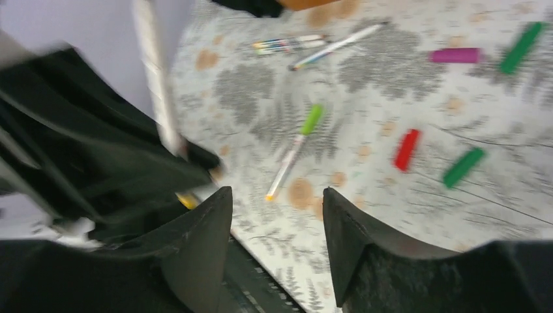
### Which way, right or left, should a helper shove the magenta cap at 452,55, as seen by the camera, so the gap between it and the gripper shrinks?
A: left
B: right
A

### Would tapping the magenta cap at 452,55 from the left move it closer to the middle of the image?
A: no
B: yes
A

